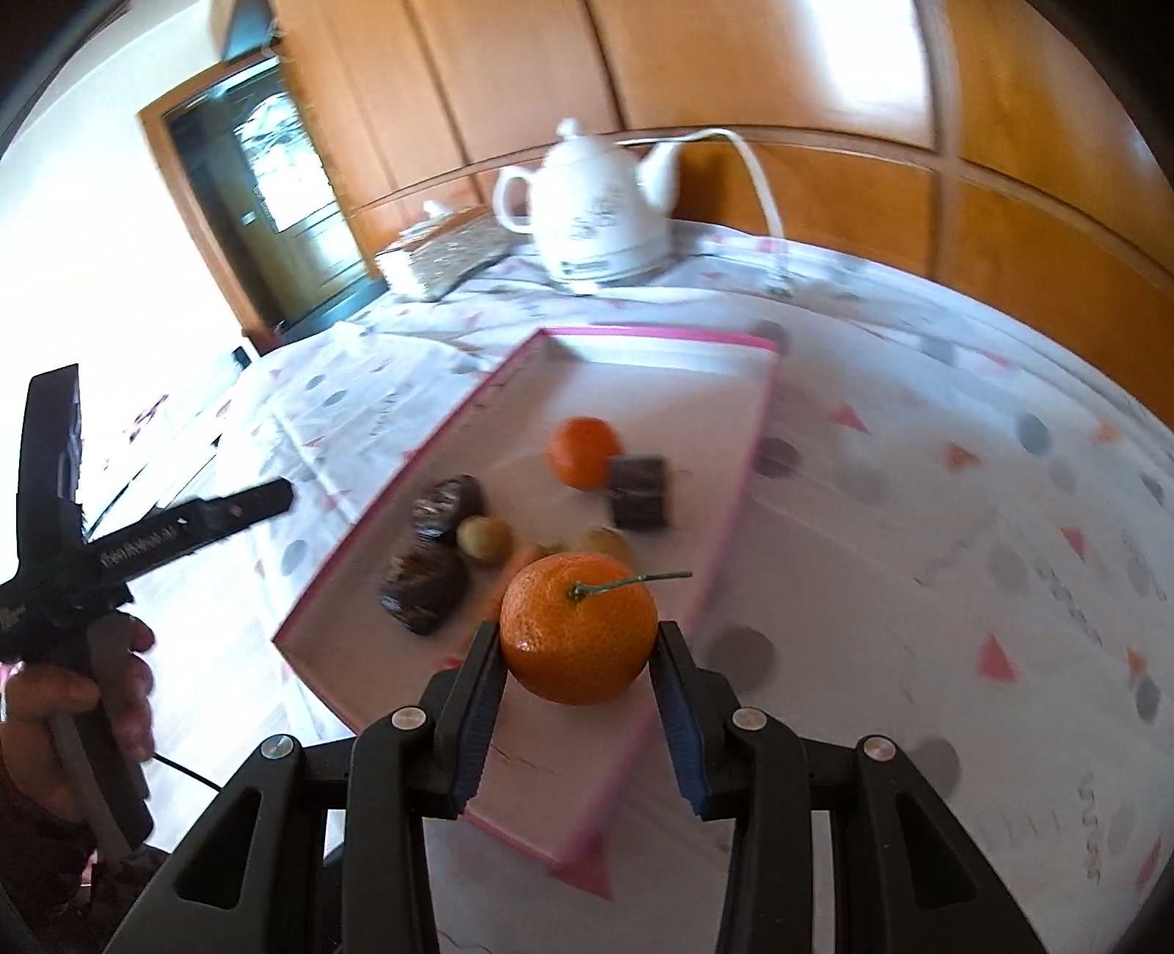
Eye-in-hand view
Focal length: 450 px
the small tan-green round fruit at pixel (483, 538) width (real) ... 2.9 cm
depth reading for the pink-rimmed tray ... 28.1 cm
